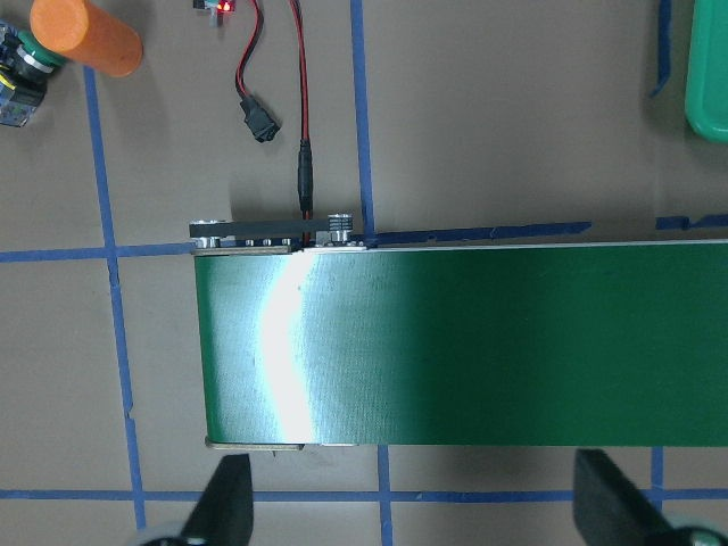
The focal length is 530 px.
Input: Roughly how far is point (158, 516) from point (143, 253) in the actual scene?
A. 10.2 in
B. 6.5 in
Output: A.
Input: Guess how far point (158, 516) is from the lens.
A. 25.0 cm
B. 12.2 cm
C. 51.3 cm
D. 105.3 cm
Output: C.
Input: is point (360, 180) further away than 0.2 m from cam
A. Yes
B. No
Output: A.
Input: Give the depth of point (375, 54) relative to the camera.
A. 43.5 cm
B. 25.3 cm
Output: A.
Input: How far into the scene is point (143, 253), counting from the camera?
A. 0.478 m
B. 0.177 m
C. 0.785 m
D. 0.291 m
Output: A.
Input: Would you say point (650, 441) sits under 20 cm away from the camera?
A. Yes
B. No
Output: B.
